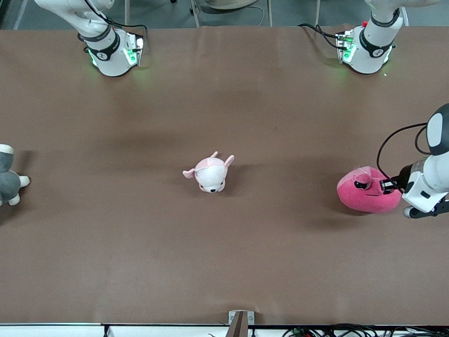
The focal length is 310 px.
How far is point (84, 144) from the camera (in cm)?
119.0
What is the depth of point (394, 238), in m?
1.041
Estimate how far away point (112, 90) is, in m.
1.271
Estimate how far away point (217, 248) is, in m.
1.043
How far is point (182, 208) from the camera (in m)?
1.090
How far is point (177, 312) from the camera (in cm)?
97.1
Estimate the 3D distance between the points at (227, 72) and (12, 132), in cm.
88.0
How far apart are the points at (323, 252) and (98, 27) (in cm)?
109.4
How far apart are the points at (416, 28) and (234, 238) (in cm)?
121.2
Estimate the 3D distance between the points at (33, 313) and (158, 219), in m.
0.477
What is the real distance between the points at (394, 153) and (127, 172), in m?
0.996
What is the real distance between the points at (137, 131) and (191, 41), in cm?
47.7
